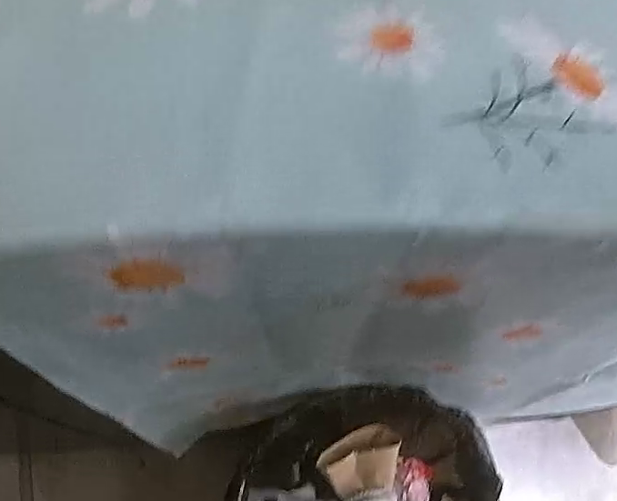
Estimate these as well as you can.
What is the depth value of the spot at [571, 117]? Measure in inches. Approximately 7.4 in.
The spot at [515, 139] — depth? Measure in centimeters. It's about 18.0 cm away.
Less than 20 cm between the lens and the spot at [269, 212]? yes
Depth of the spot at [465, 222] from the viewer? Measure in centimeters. Around 16.5 cm.
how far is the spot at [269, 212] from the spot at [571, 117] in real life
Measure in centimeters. About 11.5 cm apart.
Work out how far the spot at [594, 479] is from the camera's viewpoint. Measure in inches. Close to 37.6 in.
